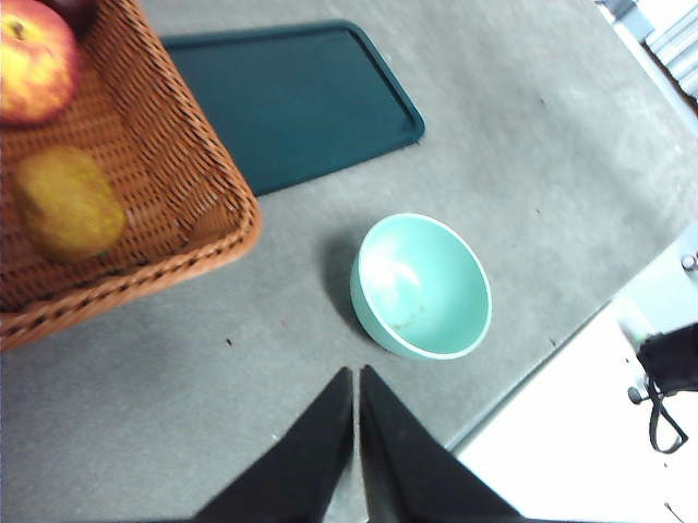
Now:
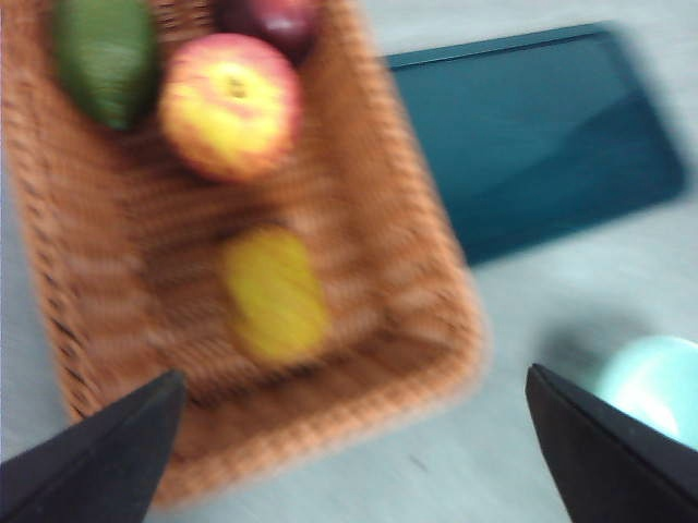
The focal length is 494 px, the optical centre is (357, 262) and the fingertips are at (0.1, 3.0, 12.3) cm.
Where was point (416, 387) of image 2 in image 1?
[210, 255]
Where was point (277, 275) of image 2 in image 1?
[71, 177]
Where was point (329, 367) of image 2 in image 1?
[136, 269]
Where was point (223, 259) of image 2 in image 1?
[18, 170]
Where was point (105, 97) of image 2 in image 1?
out of view
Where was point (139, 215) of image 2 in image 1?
out of view
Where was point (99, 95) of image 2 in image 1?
out of view
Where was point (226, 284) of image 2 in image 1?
[22, 187]
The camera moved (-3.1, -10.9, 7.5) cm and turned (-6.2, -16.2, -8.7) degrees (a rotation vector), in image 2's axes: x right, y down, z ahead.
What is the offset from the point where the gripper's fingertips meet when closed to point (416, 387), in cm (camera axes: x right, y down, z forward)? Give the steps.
Same point in image 1: (210, 255)
Lens distortion: small
With the camera's turn undone = (210, 255) rotated by (6.2, 16.2, 8.7) degrees = (359, 191)
Shift in y = 191 − 387 = -196 px
Pixels from centre = 191 − 262 = -71 px
Depth = (focal length × move down − pixels from centre × move ahead) / shift = (494 × (-10.9) − (-71) × 7.5) / (-196) = (-5384.6 − (-532.5)) / (-196) = -4852.1 / (-196) = 24.8 cm
Right of the camera = (x − centre x) × depth / focal length = (416 − 357) × 24.8 / 494 = 3.0 cm
Down from the camera = (y − centre y) × depth / focal length = (387 − 262) × 24.8 / 494 = 6.3 cm
From the fingertips = (right, down, depth) − fingertips = (3.0, 6.3, 24.8) − (0.1, 3.0, 12.3) = (2.9, 3.3, 12.5) cm
Would the fingertips close on that exact spot? no
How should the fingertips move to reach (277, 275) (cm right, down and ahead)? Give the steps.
Same point in image 1: (71, 177)
Lens distortion: small
With the camera's turn undone = (71, 177) rotated by (6.2, 16.2, 8.7) degrees = (248, 104)
Shift in y = 104 − 275 = -171 px
Pixels from centre = 104 − 262 = -158 px
Depth = (focal length × move down − pixels from centre × move ahead) / shift = (494 × (-10.9) − (-158) × 7.5) / (-171) = (-5384.6 − (-1185)) / (-171) = -4199.6 / (-171) = 24.6 cm
Right of the camera = (x − centre x) × depth / focal length = (277 − 357) × 24.6 / 494 = -4.0 cm
Down from the camera = (y − centre y) × depth / focal length = (275 − 262) × 24.6 / 494 = 0.6 cm
From the fingertips = (right, down, depth) − fingertips = (-4.0, 0.6, 24.6) − (0.1, 3.0, 12.3) = (-4.1, -2.4, 12.3) cm
Would the fingertips close on that exact spot? no
